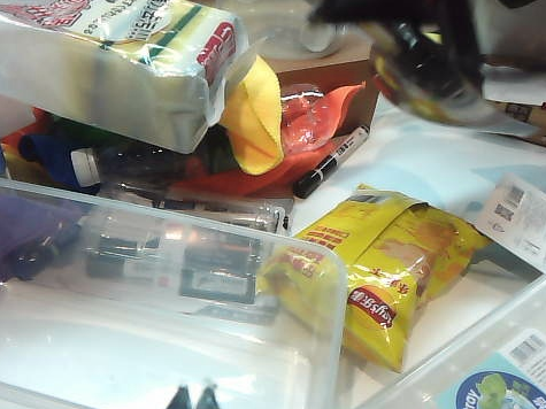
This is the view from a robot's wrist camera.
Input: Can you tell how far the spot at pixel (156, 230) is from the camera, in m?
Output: approximately 0.348m
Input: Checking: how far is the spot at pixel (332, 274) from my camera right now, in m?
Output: approximately 0.315m
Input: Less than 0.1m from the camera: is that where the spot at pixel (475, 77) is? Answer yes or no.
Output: no
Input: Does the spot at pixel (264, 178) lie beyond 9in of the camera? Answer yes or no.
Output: yes
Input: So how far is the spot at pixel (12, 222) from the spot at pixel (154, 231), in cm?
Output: approximately 11.4cm
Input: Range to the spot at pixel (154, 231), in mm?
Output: approximately 350mm
